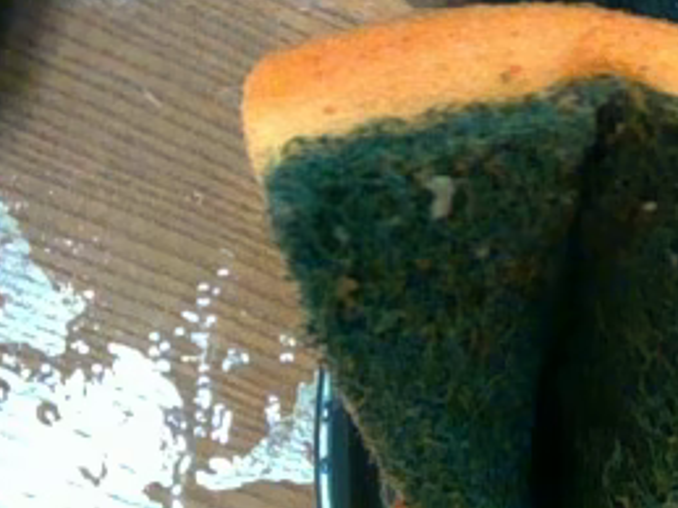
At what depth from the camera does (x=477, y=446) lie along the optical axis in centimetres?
7.1

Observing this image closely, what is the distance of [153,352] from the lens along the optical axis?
0.23 metres

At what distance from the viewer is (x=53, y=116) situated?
0.22 meters

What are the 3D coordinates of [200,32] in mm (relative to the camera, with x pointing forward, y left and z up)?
(219, 31, 52)

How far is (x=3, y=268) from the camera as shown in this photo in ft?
0.75

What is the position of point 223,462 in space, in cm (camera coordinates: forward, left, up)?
(23.7, 3.0, -5.6)

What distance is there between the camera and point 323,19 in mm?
219

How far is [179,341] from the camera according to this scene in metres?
0.23

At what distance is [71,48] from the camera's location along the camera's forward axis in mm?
220

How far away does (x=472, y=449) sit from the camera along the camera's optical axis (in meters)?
0.07

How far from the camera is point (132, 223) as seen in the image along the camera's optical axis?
22.7cm

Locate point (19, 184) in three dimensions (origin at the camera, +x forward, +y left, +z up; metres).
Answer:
(0.225, 0.073, 0.016)
